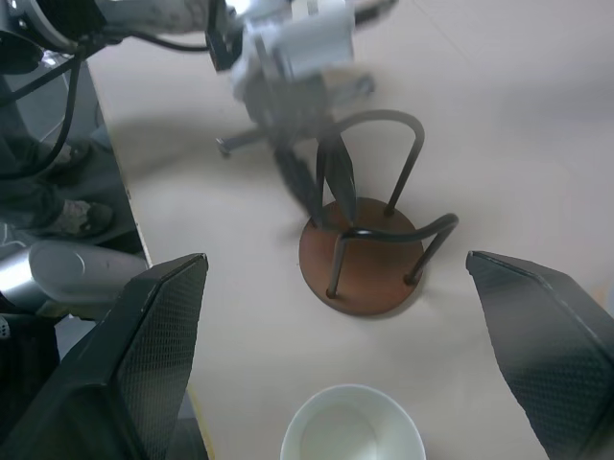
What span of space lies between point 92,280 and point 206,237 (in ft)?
0.659

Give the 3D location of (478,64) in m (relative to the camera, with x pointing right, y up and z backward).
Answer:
(0.194, 0.182, -0.413)

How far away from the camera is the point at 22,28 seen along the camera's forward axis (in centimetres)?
25.1

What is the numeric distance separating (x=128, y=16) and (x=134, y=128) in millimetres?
128

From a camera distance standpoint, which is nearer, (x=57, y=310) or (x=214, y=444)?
(x=214, y=444)

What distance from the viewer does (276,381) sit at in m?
0.279

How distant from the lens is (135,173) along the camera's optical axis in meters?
0.350

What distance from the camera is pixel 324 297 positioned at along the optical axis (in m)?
0.301

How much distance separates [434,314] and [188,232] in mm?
215

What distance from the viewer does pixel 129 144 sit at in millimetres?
364

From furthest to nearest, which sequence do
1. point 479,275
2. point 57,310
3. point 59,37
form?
point 57,310 > point 59,37 > point 479,275

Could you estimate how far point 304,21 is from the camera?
0.188m

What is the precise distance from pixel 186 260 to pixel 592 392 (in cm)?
8.5

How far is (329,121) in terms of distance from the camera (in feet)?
0.806

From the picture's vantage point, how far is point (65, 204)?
1126 millimetres

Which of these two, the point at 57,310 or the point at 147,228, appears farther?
the point at 57,310

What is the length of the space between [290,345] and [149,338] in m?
0.234

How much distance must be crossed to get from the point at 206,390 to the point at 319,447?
0.090m

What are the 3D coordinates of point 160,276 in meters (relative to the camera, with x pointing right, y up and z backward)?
(-0.029, -0.010, -0.078)

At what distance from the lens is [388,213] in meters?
0.330

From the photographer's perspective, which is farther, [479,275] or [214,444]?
[214,444]

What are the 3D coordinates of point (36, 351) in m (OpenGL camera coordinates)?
(-0.249, -0.114, -0.352)

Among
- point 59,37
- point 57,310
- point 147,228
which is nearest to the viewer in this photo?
point 59,37
